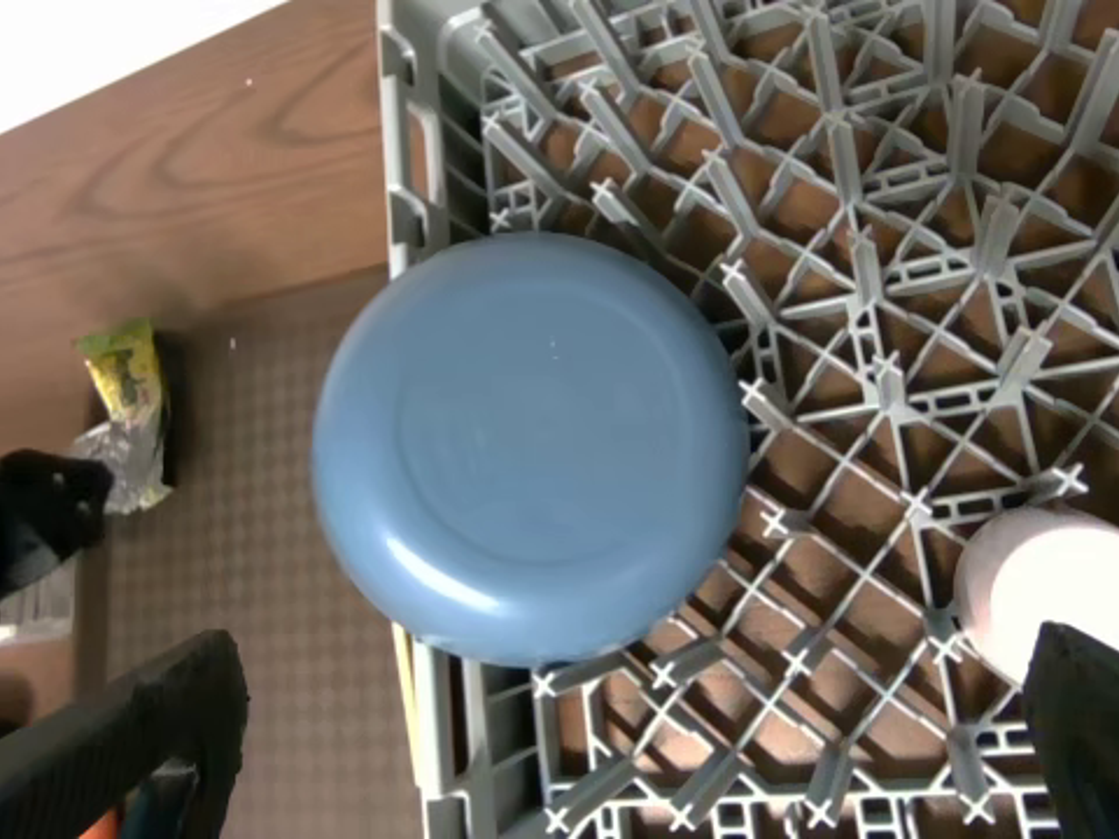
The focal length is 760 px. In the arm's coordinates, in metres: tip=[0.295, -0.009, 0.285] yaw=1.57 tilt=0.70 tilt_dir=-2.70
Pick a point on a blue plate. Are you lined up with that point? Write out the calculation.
Blue plate: at (532, 434)
Spot straight below the gripper: (846, 597)
Error right in the picture ≈ -0.110 m
Error up in the picture ≈ 0.066 m
Picture right, in the arm's axes = (cos(yaw), sin(yaw)) = (cos(1.57), sin(1.57)) = (0.001, 1.000)
Picture up, in the arm's axes = (-sin(yaw), cos(yaw)) = (-1.000, 0.001)
Move = error right × picture right + error up × picture up = -0.110 × (0.001, 1.000) + 0.066 × (-1.000, 0.001) = (-0.066, -0.110) m
Target = tip + move = (0.295, -0.009) + (-0.066, -0.110) = (0.229, -0.119) m
Distance to move = √((-0.066)² + (-0.110)²) = 0.128 m
Lined up (within 0.02 m)? 0.128 ≥ 0.02, so no
